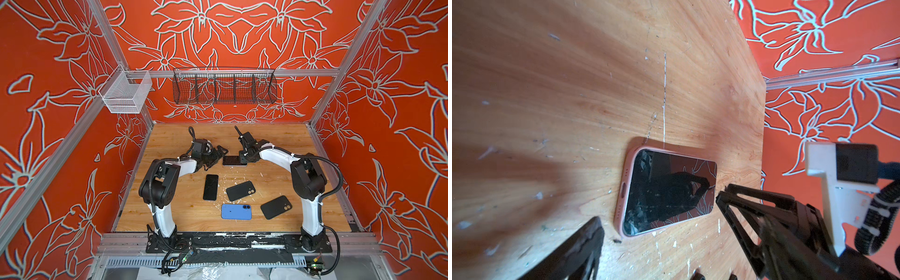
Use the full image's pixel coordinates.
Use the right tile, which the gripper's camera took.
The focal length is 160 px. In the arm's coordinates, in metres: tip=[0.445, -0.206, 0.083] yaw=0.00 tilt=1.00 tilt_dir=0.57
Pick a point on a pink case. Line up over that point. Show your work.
Pink case: pixel (623, 191)
Spot straight below the gripper: (621, 201)
Offset right in the image ≈ 0.003 m
Offset up in the image ≈ 0.007 m
Image right, in the arm's axes = (cos(yaw), sin(yaw)) = (cos(0.00), sin(0.00)) = (1.000, 0.000)
Image up, in the arm's axes = (-sin(yaw), cos(yaw)) = (0.000, 1.000)
Move = offset right × image right + offset up × image up = 0.003 × (1.000, 0.000) + 0.007 × (0.000, 1.000) = (0.003, 0.007) m
Goal = tip + move = (0.445, -0.206) + (0.003, 0.007) = (0.448, -0.199) m
Distance to move = √(0.003² + 0.007²) = 0.008 m
Already lined up (within 0.02 m)? 0.008 < 0.02, so yes
